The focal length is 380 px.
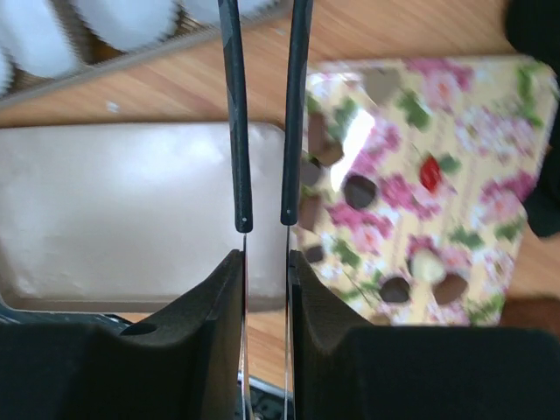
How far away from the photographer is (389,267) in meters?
0.385

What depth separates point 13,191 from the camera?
0.369 metres

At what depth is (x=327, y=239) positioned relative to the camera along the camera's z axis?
375 millimetres

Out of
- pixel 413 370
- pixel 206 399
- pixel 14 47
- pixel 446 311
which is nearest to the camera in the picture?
pixel 413 370

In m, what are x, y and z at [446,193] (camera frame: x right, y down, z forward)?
(0.155, -0.015, 0.347)

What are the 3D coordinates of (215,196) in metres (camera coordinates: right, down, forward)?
(-0.061, -0.013, 0.361)

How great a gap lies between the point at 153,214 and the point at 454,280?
306 mm

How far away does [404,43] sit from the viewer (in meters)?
0.299

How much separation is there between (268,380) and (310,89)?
0.352 meters

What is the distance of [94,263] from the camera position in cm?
40.2

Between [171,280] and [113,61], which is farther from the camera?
[171,280]

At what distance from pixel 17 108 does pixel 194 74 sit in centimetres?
16.6

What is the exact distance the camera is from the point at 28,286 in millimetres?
419

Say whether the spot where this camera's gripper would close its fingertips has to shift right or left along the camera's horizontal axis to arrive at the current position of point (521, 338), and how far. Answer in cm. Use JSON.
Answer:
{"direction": "right", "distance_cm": 2.6}

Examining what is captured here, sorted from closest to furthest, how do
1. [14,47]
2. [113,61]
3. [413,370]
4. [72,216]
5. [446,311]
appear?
1. [413,370]
2. [113,61]
3. [14,47]
4. [72,216]
5. [446,311]

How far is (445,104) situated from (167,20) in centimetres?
23.3

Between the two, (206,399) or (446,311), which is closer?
(206,399)

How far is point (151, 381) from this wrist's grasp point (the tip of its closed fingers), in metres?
0.104

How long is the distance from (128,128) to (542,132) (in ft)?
1.173

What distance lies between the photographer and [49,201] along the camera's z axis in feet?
1.223

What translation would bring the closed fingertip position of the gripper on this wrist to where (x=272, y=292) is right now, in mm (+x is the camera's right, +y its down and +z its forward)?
(-3, 70, 258)

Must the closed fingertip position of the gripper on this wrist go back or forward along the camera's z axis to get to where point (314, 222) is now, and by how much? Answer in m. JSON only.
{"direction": "forward", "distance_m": 0.199}

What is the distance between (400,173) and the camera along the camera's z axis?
1.118ft

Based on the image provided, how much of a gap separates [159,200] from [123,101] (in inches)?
3.79

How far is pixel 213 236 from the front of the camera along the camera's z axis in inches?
14.95

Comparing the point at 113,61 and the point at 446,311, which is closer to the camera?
the point at 113,61

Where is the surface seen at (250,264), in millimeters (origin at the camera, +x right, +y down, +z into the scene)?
(-30, 57, 392)
